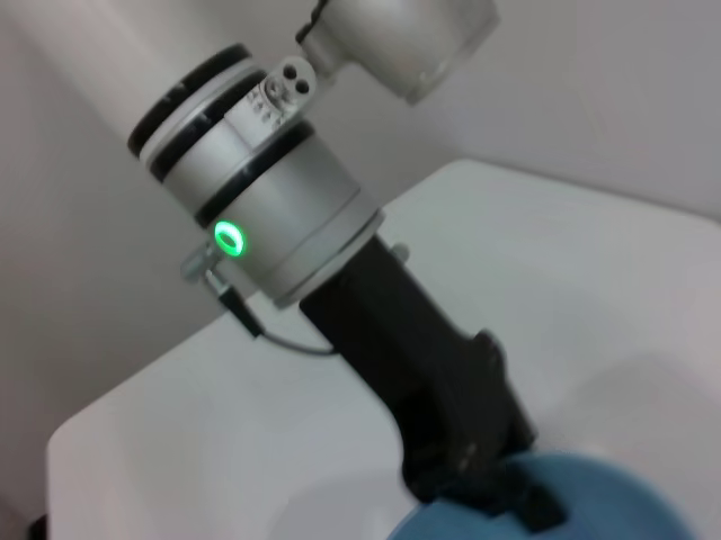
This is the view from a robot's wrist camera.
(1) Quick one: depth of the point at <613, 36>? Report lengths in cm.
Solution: 54.1 cm
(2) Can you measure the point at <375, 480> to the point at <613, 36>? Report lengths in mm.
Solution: 388 mm
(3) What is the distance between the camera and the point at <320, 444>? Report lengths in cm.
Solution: 54.7 cm
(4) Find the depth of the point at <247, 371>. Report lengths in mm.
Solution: 681 mm
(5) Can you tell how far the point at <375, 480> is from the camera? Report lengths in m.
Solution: 0.492 m
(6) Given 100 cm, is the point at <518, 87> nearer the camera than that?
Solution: yes
